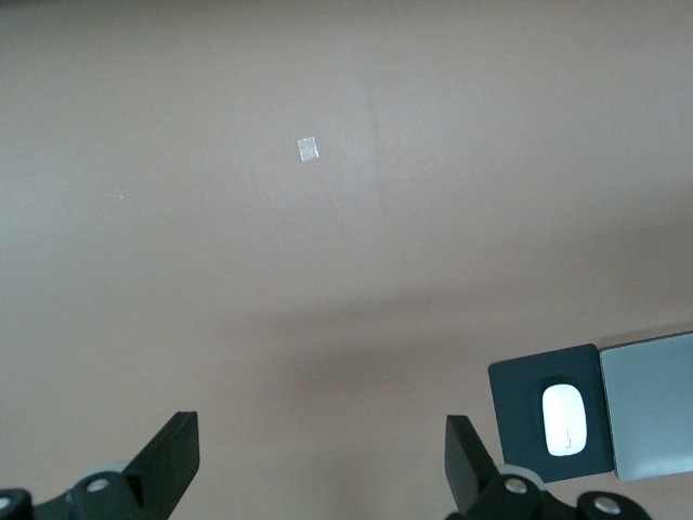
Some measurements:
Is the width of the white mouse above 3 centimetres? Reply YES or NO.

YES

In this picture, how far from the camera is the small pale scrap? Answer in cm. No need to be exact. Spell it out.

fifty-nine centimetres

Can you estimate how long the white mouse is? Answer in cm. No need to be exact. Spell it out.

eleven centimetres

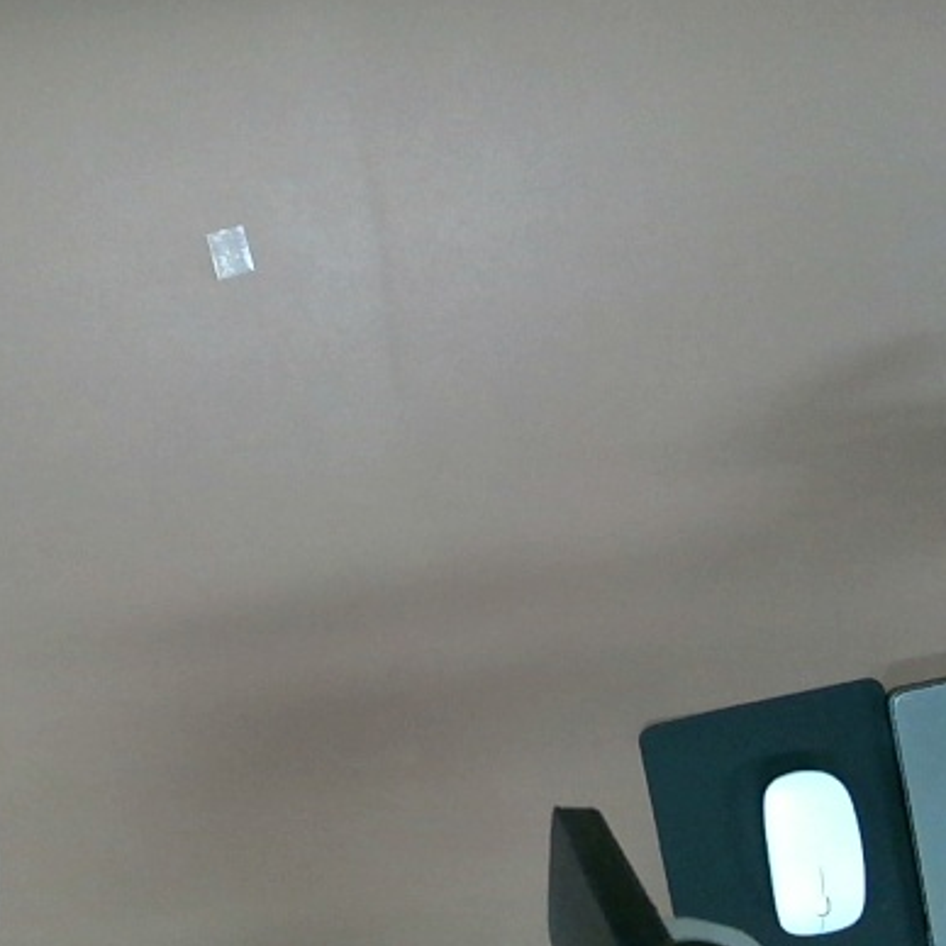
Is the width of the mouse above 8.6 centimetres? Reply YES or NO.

NO

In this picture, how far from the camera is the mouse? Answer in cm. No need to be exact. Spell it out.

sixty-two centimetres

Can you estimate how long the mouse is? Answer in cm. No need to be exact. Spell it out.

eleven centimetres

